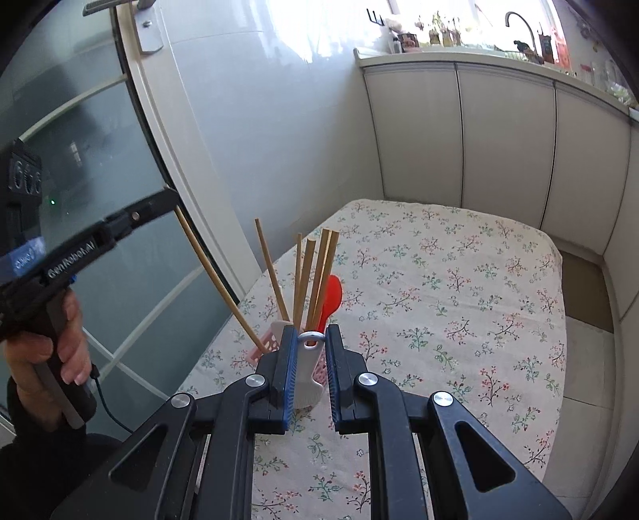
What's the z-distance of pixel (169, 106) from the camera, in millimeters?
269 mm

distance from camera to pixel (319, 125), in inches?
28.1 in

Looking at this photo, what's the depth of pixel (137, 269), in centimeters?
32.5 cm

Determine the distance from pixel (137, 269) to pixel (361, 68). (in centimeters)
109.1 cm

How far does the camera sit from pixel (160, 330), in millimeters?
367 mm

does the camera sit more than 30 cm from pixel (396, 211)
yes

